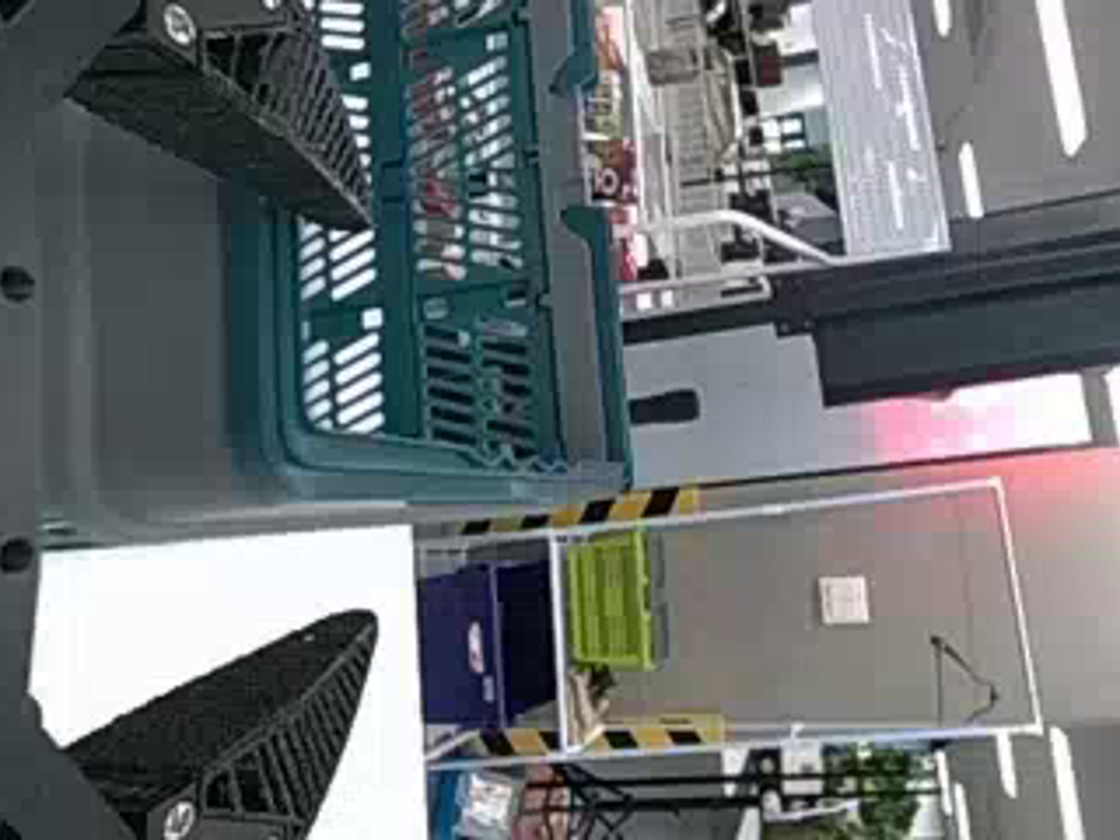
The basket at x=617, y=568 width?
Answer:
Approximately 244 mm
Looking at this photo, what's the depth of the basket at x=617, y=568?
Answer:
Approximately 1920 mm
